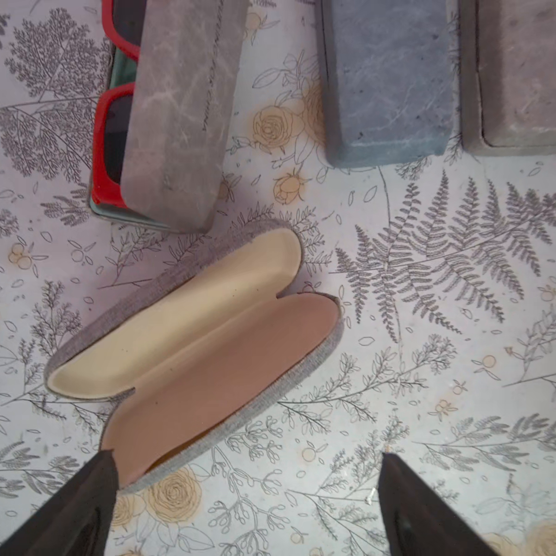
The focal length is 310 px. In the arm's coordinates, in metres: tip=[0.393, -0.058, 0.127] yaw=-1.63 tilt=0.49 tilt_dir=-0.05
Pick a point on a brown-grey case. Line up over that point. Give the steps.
Brown-grey case: pixel (545, 72)
Spot straight below the gripper: (257, 396)
Error right in the image: about 0.162 m
Error up in the image: about 0.164 m
Image right, in the arm's axes = (cos(yaw), sin(yaw)) = (cos(-1.63), sin(-1.63)) = (-0.059, -0.998)
Image up, in the arm's axes = (-sin(yaw), cos(yaw)) = (0.998, -0.059)
Move = error right * image right + error up * image up = 0.162 * (-0.059, -0.998) + 0.164 * (0.998, -0.059) = (0.154, -0.171) m
New position = tip + move = (0.393, -0.058) + (0.154, -0.171) = (0.547, -0.229) m
Distance to move = sqrt(0.154^2 + (-0.171)^2) = 0.230 m
Lined up already (within 0.02 m)? 0.230 >= 0.02, so no
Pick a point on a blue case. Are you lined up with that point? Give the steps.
Blue case: pixel (388, 81)
Spot straight below the gripper: (257, 396)
Error right in the image: about 0.075 m
Error up in the image: about 0.161 m
Image right, in the arm's axes = (cos(yaw), sin(yaw)) = (cos(-1.63), sin(-1.63)) = (-0.059, -0.998)
Image up, in the arm's axes = (-sin(yaw), cos(yaw)) = (0.998, -0.059)
Move = error right * image right + error up * image up = 0.075 * (-0.059, -0.998) + 0.161 * (0.998, -0.059) = (0.156, -0.084) m
New position = tip + move = (0.393, -0.058) + (0.156, -0.084) = (0.549, -0.142) m
Distance to move = sqrt(0.156^2 + (-0.084)^2) = 0.177 m
Lined up (within 0.02 m)? 0.177 >= 0.02, so no
